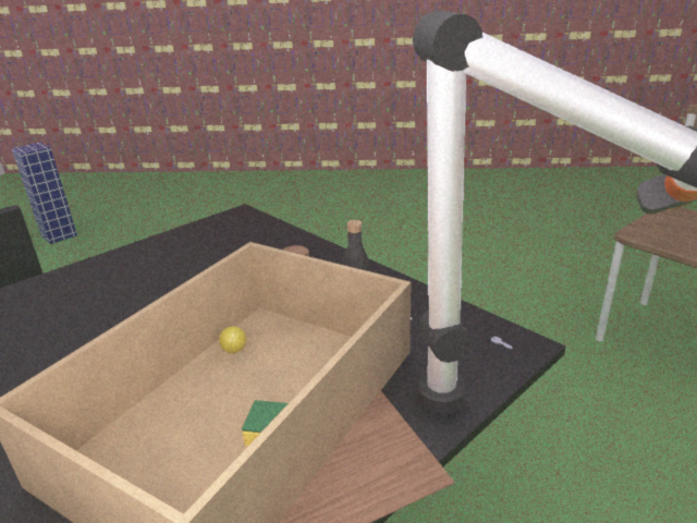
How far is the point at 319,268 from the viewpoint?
114.7 cm

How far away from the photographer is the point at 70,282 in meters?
1.455

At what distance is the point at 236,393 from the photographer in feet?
3.414

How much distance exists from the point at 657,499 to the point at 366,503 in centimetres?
113.3

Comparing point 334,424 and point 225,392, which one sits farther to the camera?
point 225,392

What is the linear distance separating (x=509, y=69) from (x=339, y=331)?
68.5 cm

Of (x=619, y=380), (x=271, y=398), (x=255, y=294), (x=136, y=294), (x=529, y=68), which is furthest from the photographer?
(x=619, y=380)

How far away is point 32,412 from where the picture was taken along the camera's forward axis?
844 millimetres

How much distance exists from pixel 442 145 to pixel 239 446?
1.951ft

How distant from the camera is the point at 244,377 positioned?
1.082m

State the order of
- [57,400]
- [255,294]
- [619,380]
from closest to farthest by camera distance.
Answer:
1. [57,400]
2. [255,294]
3. [619,380]

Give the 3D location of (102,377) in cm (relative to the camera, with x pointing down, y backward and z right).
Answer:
(20.1, -94.7, -42.7)

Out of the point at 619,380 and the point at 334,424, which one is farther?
the point at 619,380

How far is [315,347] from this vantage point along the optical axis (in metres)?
1.160

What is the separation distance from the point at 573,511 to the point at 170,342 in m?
1.182

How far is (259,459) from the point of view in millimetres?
713

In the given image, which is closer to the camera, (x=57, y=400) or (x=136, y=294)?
(x=57, y=400)

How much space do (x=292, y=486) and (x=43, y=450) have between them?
1.138ft

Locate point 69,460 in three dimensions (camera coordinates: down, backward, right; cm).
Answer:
(25.6, -70.3, -36.0)

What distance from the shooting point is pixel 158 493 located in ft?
2.782

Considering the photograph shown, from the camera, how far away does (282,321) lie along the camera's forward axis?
49.13 inches

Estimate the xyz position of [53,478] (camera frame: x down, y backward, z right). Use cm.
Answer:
(30.6, -76.8, -41.5)

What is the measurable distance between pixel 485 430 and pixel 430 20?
141.1 cm
